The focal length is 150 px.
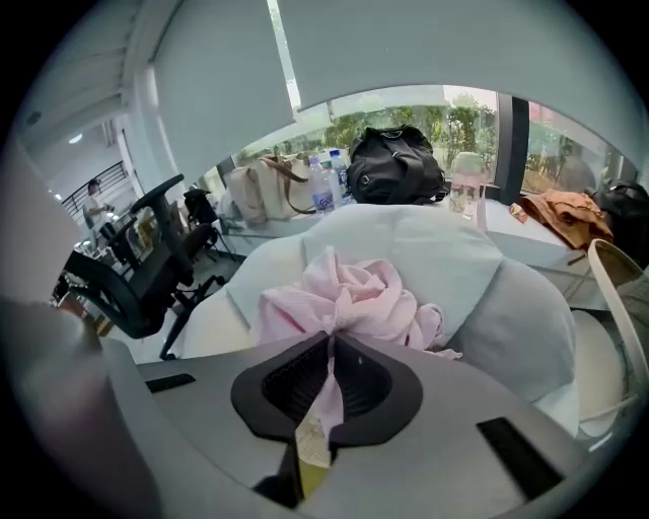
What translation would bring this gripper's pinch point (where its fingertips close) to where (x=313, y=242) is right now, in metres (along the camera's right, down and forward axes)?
(-0.043, -0.095, 0.287)

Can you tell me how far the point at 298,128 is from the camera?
2.622 ft

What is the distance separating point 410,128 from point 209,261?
1827mm

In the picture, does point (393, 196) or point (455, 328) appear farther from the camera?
point (393, 196)

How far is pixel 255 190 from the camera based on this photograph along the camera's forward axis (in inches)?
21.68

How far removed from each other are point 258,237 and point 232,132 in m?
0.636

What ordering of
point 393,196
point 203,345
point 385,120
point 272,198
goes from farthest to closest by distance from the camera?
1. point 385,120
2. point 272,198
3. point 393,196
4. point 203,345

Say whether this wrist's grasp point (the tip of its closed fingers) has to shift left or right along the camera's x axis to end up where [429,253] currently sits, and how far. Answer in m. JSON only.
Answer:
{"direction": "right", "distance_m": 0.195}

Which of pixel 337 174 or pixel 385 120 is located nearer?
pixel 337 174

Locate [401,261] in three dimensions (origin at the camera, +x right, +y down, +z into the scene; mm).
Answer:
(141, 4, 303)

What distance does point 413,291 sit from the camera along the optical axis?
0.915 feet

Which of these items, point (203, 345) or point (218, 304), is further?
point (218, 304)

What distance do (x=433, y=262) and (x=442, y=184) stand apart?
0.344 metres

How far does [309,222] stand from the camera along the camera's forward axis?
561mm

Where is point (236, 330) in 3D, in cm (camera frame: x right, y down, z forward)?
(-23.4, 17.5, 31.7)

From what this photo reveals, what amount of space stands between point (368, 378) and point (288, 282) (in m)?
0.321

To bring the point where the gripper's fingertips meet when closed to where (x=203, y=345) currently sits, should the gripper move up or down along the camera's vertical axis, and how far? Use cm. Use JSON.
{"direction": "down", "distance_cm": 15.0}

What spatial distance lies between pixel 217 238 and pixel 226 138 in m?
0.713

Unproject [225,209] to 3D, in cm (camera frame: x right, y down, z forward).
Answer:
(-53.7, -24.9, 65.5)

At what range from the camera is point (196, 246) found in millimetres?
541

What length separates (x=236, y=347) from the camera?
0.956 ft

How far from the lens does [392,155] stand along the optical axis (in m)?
0.439

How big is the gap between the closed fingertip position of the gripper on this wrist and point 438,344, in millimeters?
285

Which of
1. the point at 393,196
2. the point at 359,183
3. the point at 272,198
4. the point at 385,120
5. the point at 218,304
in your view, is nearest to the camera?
the point at 218,304

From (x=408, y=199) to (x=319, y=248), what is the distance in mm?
314

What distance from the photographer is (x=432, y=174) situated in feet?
1.309

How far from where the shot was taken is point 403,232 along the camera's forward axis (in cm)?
31.7
